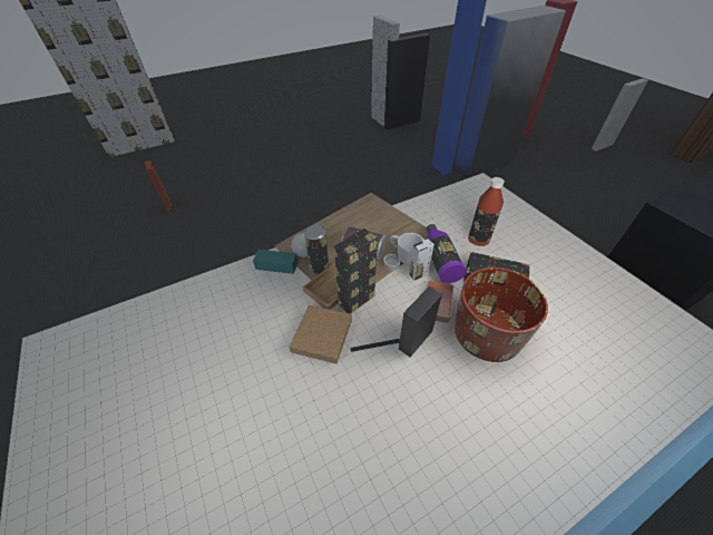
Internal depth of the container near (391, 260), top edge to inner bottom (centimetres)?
1.4 cm
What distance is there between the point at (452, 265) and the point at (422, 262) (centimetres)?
7.4 cm
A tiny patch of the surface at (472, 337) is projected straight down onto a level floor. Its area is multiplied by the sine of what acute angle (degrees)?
4°
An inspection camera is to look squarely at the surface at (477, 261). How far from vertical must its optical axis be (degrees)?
0°
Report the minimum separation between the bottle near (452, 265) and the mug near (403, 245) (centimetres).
1.2 cm
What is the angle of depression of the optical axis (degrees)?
47°
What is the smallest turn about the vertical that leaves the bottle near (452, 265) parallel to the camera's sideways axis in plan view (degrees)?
81°
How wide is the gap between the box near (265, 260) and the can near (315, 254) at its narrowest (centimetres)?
3.8 cm
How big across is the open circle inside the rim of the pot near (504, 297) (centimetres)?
16.3 cm
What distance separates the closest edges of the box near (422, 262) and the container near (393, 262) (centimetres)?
3.8 cm
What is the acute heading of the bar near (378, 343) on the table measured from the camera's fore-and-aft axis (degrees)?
79°
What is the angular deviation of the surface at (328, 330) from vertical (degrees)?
90°
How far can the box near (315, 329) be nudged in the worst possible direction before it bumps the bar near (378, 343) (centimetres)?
1.8 cm
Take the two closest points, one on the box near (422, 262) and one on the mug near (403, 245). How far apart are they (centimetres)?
2.1 cm
